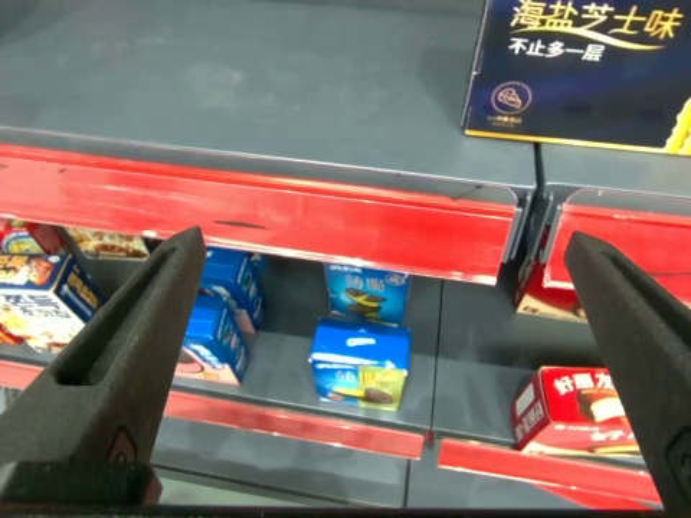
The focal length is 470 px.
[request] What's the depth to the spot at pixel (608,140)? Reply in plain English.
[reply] Along the camera's viewing axis, the spot at pixel (608,140) is 21.0cm out.
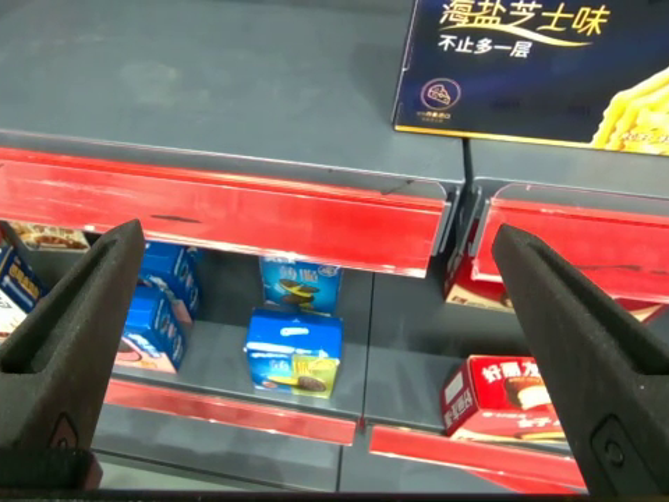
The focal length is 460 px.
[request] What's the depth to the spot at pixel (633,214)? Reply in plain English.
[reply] Along the camera's viewing axis, the spot at pixel (633,214) is 21.2cm out.
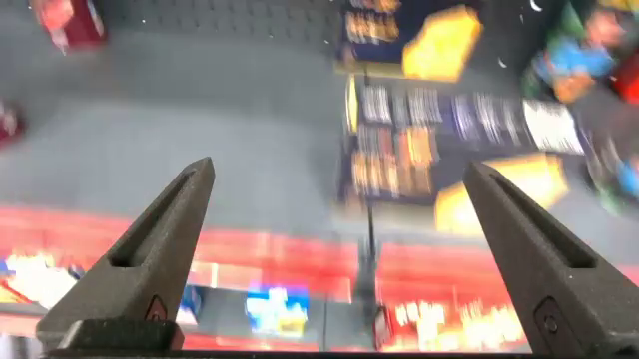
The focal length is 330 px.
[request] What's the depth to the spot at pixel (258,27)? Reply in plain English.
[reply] Along the camera's viewing axis, the spot at pixel (258,27) is 42.9cm out.
